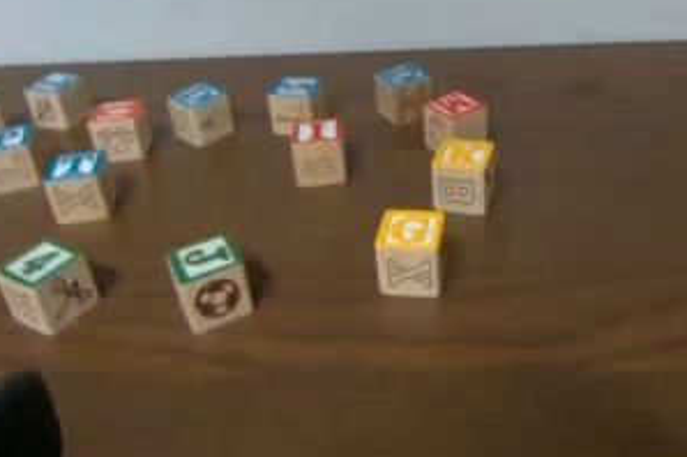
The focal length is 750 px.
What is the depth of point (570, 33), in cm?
62.6
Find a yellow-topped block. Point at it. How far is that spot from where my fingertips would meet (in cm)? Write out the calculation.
Where the fingertips would meet: pixel (419, 430), depth ≈ 9.5 cm
Yellow-topped block: pixel (411, 252), depth ≈ 34.9 cm
Forward = object depth − fingertip depth = 34.9 − 9.5 = 25.4 cm
Right of the fingertips ≈ -0.4 cm
Down from the fingertips ≈ 1.0 cm
Total distance = √(forward² + right² + down²) = √(25.4² + (-0.4)² + 1.0²) = 25.4 cm
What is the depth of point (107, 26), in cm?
62.7
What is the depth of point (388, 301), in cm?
36.1
